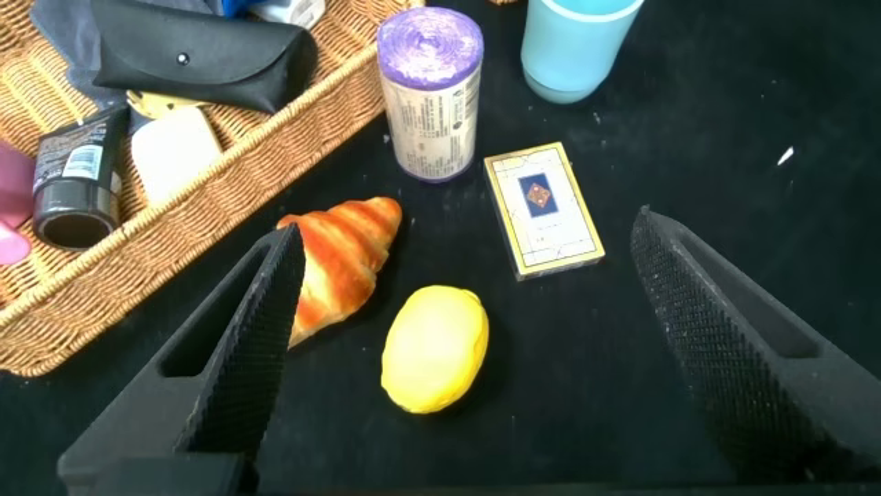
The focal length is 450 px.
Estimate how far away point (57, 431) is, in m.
0.30
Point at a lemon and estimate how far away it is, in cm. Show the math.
Location: (434, 347)
Endpoints: (409, 413), (459, 288)
Size in the image = √((459 - 409)² + (413 - 288)²) = 135 px
Physical size ≈ 7.8 cm
Depth = focal length · physical size / size in the image = 450 · 7.8 / 135 = 26.0 cm
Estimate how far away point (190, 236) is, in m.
0.32
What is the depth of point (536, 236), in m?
0.32
